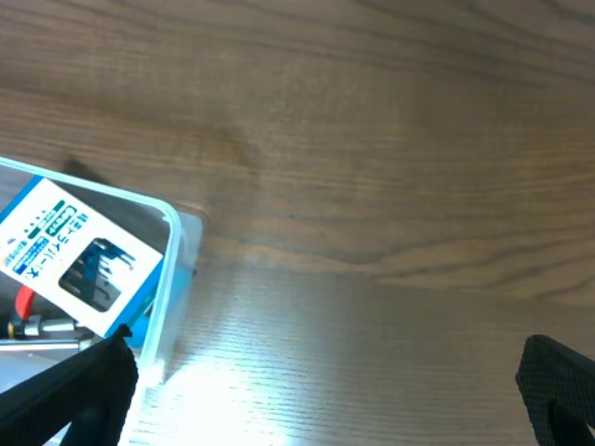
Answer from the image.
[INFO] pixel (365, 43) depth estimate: 35.6 cm.
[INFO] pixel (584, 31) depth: 34.2 cm.
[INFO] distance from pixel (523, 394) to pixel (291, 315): 28.0 cm.
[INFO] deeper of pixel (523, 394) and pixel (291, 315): Pixel (291, 315).
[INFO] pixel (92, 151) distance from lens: 37.3 cm.
